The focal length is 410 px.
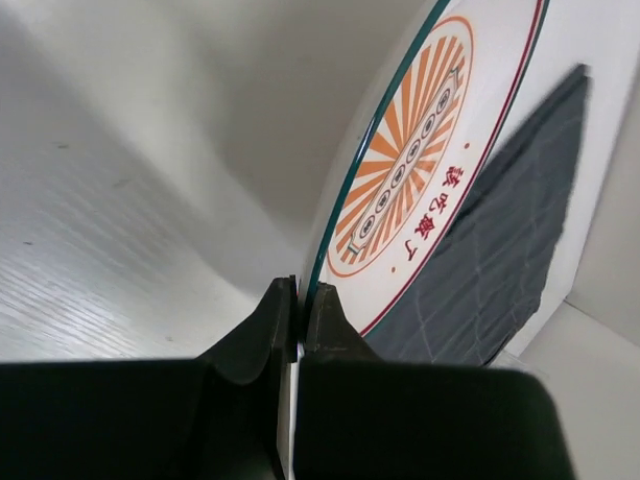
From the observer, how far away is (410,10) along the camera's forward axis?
0.624ft

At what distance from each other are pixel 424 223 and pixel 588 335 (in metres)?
0.98

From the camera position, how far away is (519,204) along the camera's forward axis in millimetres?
398

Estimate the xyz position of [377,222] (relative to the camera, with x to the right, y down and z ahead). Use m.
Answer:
(0.025, -0.008, 0.181)

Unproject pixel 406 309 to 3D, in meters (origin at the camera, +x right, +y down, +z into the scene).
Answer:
(0.075, 0.060, 0.355)

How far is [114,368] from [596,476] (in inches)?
43.77

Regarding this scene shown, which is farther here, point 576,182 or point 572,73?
point 576,182

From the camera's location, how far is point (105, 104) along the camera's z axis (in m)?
0.13

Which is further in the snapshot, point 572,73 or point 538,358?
point 538,358

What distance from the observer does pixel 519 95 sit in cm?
29.8

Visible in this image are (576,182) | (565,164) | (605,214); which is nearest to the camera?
(565,164)

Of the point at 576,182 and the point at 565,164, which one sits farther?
the point at 576,182

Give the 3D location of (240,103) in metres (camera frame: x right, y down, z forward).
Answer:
(-0.030, -0.052, 0.157)

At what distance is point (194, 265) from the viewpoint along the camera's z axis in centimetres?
18.2

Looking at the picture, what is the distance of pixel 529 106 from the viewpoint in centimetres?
31.7

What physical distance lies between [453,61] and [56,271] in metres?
0.17

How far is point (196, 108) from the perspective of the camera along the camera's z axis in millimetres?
147

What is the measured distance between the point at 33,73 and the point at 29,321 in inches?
3.41

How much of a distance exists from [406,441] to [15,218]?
0.14 m

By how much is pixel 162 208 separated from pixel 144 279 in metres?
0.03

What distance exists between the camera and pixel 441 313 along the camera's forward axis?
16.61 inches

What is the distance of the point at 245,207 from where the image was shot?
0.604 feet

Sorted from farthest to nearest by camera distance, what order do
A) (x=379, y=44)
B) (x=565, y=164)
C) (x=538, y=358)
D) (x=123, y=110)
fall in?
(x=538, y=358) → (x=565, y=164) → (x=379, y=44) → (x=123, y=110)
